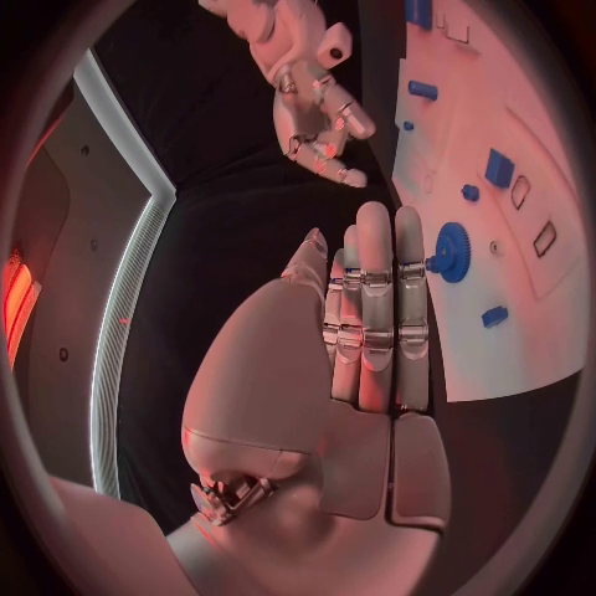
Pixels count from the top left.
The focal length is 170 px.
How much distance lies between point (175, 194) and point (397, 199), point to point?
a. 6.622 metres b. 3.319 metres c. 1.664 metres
c. 1.664 metres
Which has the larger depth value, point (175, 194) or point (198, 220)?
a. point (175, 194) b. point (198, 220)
a. point (175, 194)
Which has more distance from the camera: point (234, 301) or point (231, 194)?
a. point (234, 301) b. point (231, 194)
b. point (231, 194)
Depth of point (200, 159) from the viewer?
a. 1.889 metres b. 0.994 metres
b. 0.994 metres
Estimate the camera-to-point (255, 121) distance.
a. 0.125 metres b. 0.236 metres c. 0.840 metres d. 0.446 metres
c. 0.840 metres
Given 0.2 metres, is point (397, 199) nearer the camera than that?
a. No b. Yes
a. No
